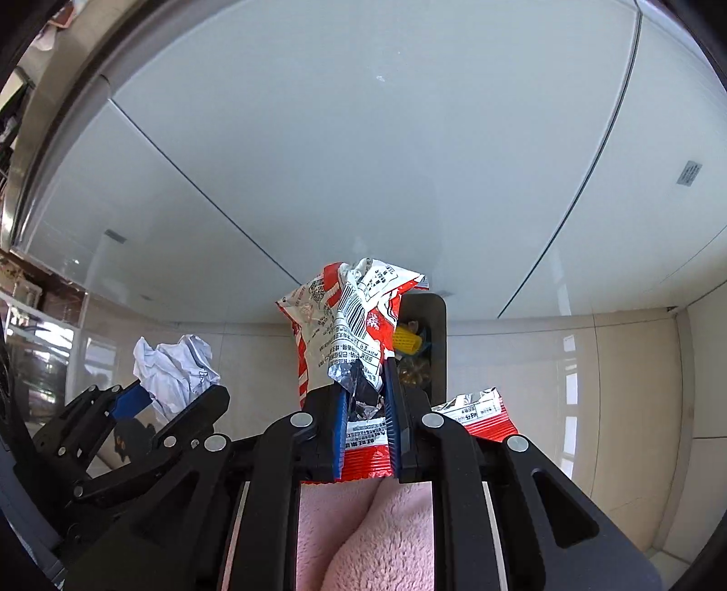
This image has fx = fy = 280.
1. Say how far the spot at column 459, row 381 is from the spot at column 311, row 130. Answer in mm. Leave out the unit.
634
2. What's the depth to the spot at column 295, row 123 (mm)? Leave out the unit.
163
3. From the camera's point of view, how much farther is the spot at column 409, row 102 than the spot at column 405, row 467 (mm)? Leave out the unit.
82
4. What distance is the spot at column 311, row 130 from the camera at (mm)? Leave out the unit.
169
